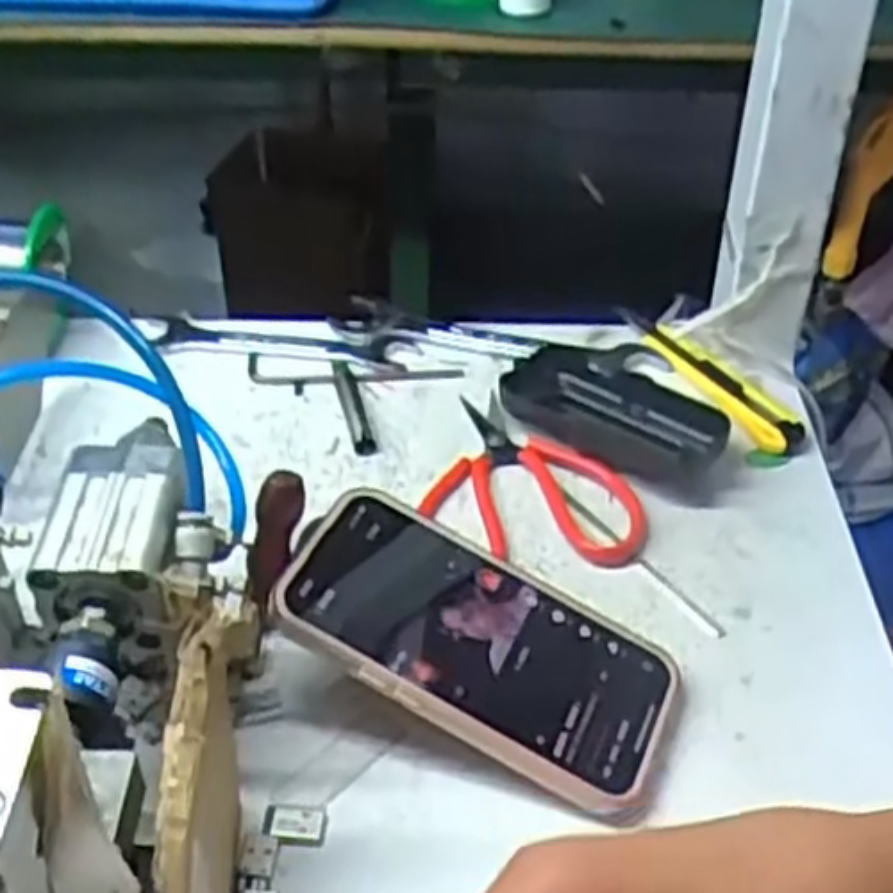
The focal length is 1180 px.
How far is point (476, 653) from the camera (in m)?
0.441
